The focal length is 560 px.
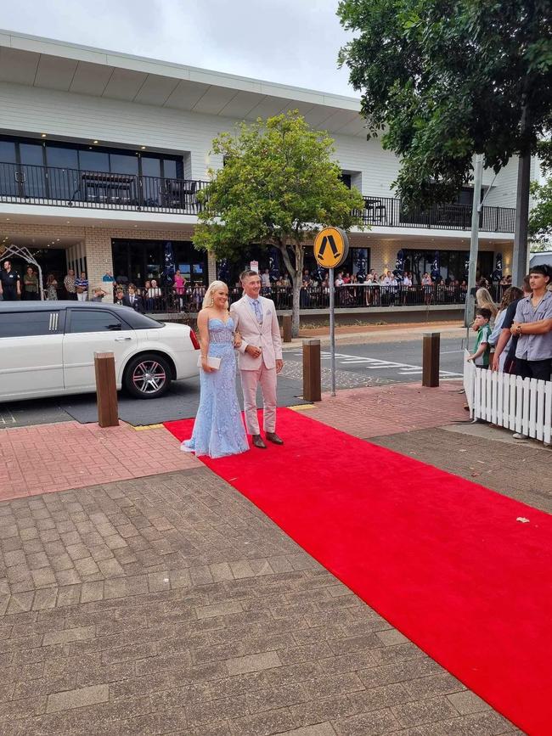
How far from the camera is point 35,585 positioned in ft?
11.3

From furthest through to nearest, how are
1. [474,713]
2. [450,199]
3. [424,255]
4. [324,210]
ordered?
[424,255] > [324,210] > [450,199] > [474,713]

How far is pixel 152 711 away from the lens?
236 centimetres

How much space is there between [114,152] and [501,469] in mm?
20472

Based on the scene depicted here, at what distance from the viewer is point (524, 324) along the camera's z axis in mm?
6242

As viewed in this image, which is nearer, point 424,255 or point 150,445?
point 150,445

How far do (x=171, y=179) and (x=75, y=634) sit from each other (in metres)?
19.6

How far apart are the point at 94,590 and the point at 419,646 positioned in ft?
6.18

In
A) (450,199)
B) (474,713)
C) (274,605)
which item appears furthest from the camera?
(450,199)

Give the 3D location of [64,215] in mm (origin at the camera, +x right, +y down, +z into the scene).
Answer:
(-6662, -4825, 17766)

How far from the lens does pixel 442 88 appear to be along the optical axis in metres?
7.12

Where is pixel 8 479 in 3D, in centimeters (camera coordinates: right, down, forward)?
(-252, 105, 531)

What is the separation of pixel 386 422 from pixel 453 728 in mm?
5166

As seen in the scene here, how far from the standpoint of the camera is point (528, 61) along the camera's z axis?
632 centimetres

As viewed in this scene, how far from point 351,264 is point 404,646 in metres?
25.4

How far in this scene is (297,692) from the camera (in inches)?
97.0

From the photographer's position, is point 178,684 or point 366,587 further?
point 366,587

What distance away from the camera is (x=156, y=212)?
1930 centimetres

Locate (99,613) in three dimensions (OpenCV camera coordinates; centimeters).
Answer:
(-98, 136, 312)

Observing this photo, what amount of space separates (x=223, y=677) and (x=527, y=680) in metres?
1.35

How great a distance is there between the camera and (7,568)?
3.64 meters

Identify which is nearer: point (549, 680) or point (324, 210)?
point (549, 680)

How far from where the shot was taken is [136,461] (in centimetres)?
578
